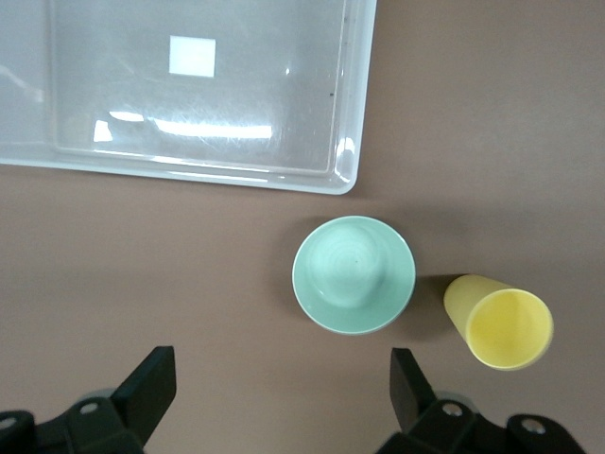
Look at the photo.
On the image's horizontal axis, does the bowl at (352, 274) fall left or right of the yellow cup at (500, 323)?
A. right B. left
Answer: B
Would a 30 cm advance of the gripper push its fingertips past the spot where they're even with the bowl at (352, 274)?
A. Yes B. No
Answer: A
